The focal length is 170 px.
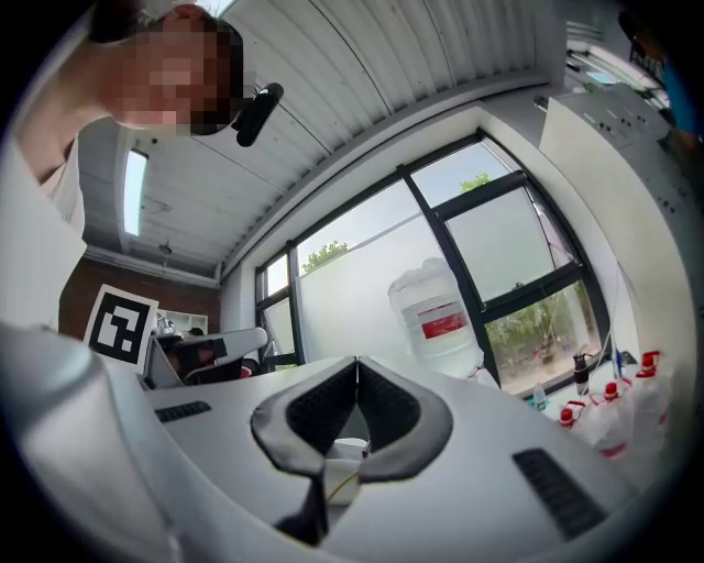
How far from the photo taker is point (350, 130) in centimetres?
128.2

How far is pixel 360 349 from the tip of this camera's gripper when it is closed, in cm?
140.0

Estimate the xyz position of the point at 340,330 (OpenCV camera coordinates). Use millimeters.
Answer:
(-158, 498, 1533)

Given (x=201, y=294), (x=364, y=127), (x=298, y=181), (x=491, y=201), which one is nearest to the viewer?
(x=491, y=201)

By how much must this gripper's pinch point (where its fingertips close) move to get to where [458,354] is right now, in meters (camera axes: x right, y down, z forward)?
(0.347, 0.205, 0.376)

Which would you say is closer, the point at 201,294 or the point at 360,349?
the point at 360,349

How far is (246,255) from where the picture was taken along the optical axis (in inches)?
90.84

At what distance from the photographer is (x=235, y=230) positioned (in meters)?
2.073

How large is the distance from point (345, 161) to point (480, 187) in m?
1.206

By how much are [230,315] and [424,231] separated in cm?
296.6

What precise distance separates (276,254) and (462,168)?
2.543m

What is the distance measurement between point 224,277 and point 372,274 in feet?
9.763

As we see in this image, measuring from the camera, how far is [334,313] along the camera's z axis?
5.259 feet

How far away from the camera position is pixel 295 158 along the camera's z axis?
143.3cm

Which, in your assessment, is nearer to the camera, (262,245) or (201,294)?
(262,245)

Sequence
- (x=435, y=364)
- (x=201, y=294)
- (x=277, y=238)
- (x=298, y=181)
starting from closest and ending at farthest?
(x=435, y=364) → (x=298, y=181) → (x=277, y=238) → (x=201, y=294)

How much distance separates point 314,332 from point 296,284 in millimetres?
639

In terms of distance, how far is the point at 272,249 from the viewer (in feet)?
7.378

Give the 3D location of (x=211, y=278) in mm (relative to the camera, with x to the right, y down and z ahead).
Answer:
(-2754, 15, 2571)

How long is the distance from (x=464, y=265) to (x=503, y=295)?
12.61 inches

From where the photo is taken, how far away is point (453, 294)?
55.2 centimetres

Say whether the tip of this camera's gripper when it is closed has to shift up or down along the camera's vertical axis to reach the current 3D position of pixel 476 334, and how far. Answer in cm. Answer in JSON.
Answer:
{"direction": "down", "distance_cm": 30.4}

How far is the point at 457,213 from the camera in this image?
1147mm

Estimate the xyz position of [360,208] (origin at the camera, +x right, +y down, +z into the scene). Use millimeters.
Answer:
(34, -754, 1724)

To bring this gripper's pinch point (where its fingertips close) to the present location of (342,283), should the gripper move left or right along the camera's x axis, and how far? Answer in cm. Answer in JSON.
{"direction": "left", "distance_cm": 13.5}

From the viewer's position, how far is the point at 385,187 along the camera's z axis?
157.3 cm

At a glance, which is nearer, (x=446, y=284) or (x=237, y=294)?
(x=446, y=284)
